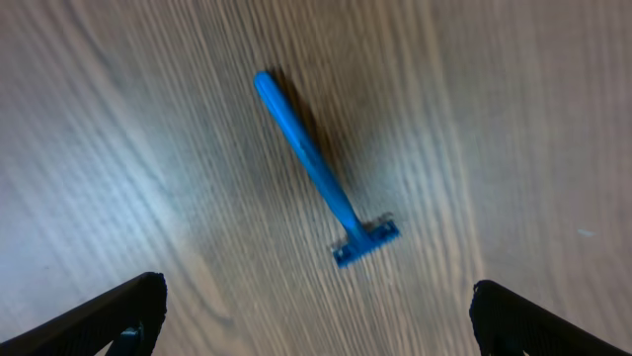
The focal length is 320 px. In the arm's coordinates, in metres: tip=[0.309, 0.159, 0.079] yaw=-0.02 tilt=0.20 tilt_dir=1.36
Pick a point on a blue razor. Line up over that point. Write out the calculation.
Blue razor: at (365, 238)
Where the gripper would land: (309, 196)
Gap right in the picture ≈ 0.031 m
Gap up in the picture ≈ -0.021 m
Picture right, in the arm's axes = (cos(yaw), sin(yaw)) = (cos(-0.02), sin(-0.02)) = (1.000, -0.020)
Picture up, in the arm's axes = (-sin(yaw), cos(yaw)) = (0.020, 1.000)
Move = gap right * picture right + gap up * picture up = 0.031 * (1.000, -0.020) + (-0.021) * (0.020, 1.000) = (0.031, -0.022) m
Target = tip + move = (0.309, 0.159) + (0.031, -0.022) = (0.340, 0.137) m
Distance to move = sqrt(0.031^2 + (-0.022)^2) = 0.038 m
Lined up before the move (within 0.02 m)? 0.038 >= 0.02, so no
